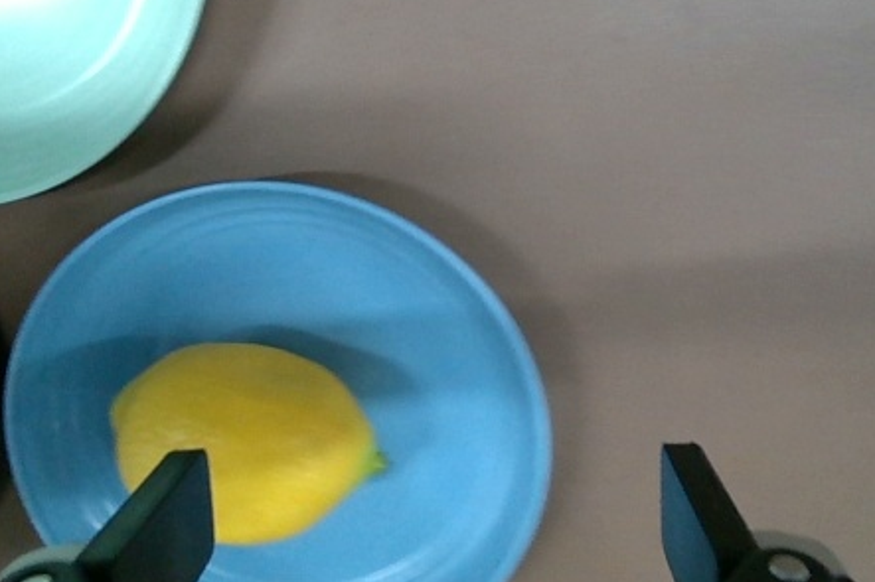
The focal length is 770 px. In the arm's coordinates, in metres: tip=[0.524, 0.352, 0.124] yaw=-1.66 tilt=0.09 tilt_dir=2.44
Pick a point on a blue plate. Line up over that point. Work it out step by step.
Blue plate: at (435, 334)
Going straight down, the gripper lands at: (470, 295)
Gap right in the picture ≈ -0.014 m
Gap up in the picture ≈ -0.017 m
Picture right, in the arm's axes = (cos(yaw), sin(yaw)) = (cos(-1.66), sin(-1.66)) = (-0.089, -0.996)
Picture up, in the arm's axes = (-sin(yaw), cos(yaw)) = (0.996, -0.089)
Move = gap right · picture right + gap up · picture up = -0.014 · (-0.089, -0.996) + (-0.017) · (0.996, -0.089) = (-0.016, 0.015) m
Goal = tip + move = (0.524, 0.352) + (-0.016, 0.015) = (0.508, 0.367) m
Length of the move = √((-0.016)² + 0.015²) = 0.022 m
Lined up already (within 0.02 m)? 0.022 ≥ 0.02, so no
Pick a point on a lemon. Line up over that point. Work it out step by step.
Lemon: at (239, 435)
Going straight down, the gripper lands at: (470, 295)
Gap right in the picture ≈ -0.071 m
Gap up in the picture ≈ -0.034 m
Picture right, in the arm's axes = (cos(yaw), sin(yaw)) = (cos(-1.66), sin(-1.66)) = (-0.089, -0.996)
Picture up, in the arm's axes = (-sin(yaw), cos(yaw)) = (0.996, -0.089)
Move = gap right · picture right + gap up · picture up = -0.071 · (-0.089, -0.996) + (-0.034) · (0.996, -0.089) = (-0.028, 0.074) m
Goal = tip + move = (0.524, 0.352) + (-0.028, 0.074) = (0.496, 0.426) m
Length of the move = √((-0.028)² + 0.074²) = 0.079 m
Lined up already (within 0.02 m)? 0.079 ≥ 0.02, so no
